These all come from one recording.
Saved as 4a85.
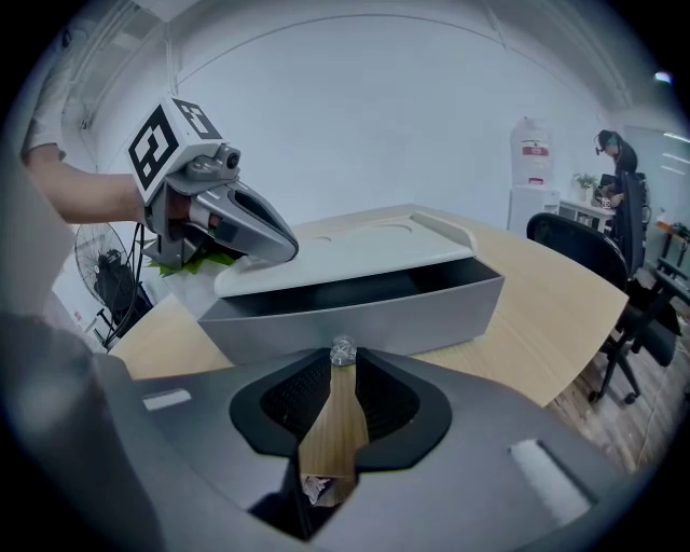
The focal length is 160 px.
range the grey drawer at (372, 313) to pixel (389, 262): 4.2 cm
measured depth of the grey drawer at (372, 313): 10.7 cm
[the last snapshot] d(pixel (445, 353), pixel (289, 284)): 14.7 cm
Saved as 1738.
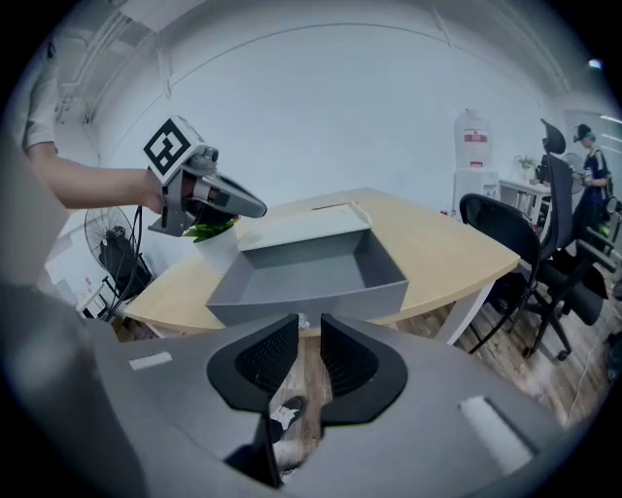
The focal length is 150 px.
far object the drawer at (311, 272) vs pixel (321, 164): pixel (321, 164)
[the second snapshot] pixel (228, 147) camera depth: 86.6 cm
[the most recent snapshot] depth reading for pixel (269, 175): 97.2 cm
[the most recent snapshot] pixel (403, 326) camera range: 78.7 cm
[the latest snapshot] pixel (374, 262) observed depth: 22.9 cm
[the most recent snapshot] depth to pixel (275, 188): 101.4 cm
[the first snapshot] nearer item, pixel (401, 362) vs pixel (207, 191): pixel (401, 362)
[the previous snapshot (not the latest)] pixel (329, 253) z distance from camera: 16.2 cm
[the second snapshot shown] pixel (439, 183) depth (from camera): 95.0 cm
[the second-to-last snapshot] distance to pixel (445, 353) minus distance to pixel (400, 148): -64.3 cm
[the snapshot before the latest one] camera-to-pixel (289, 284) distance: 13.5 cm
